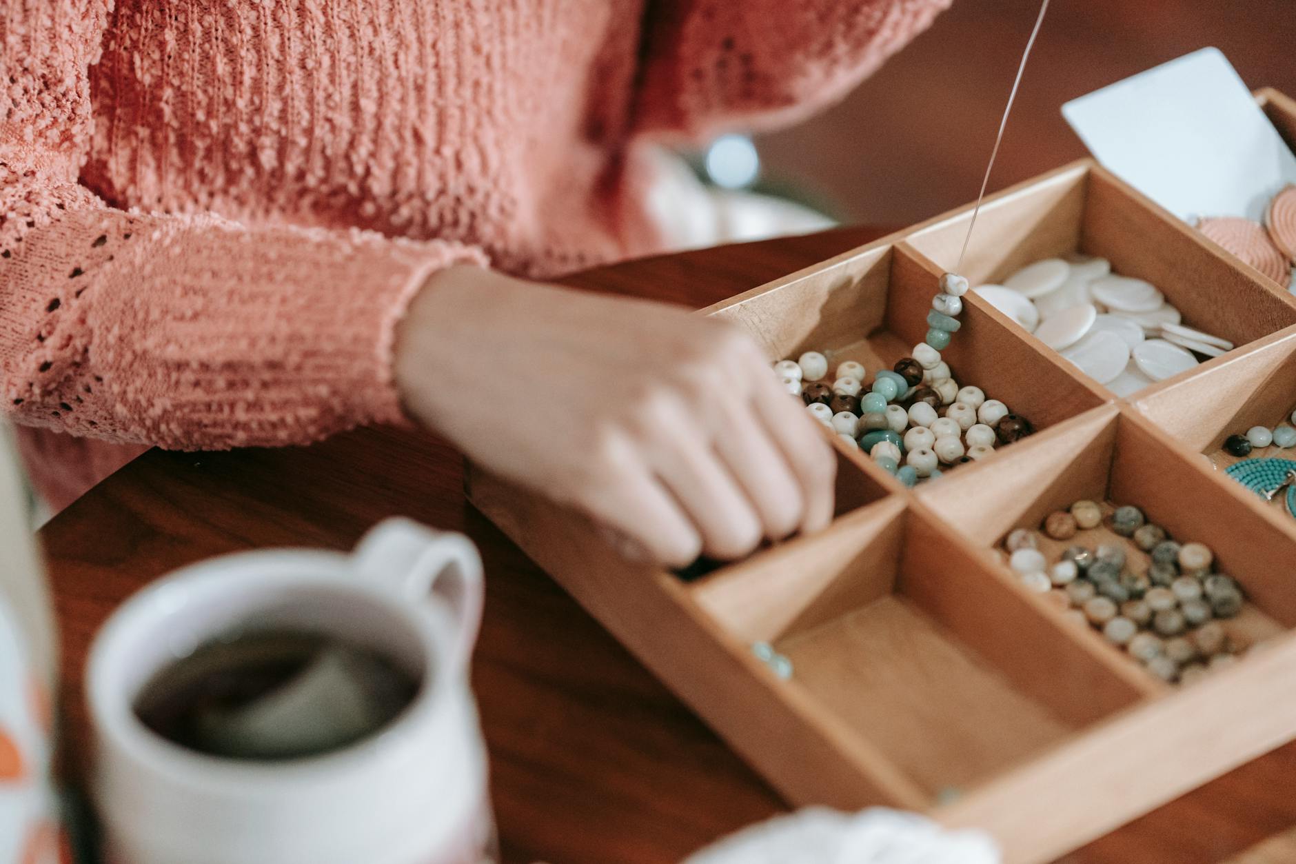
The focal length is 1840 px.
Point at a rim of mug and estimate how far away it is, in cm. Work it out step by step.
Position in the image: (257, 576)
Endpoints: (86, 685), (451, 644)
Size in the image = √((451 − 86)² + (685 − 644)²) = 367 px
Real size ≈ 7.3 cm
Distance = focal length × real size / size in the image = 1840 × 7.3 / 367 = 36.6 cm
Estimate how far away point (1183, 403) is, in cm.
56.3
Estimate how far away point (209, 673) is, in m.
0.38
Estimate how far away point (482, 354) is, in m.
0.46
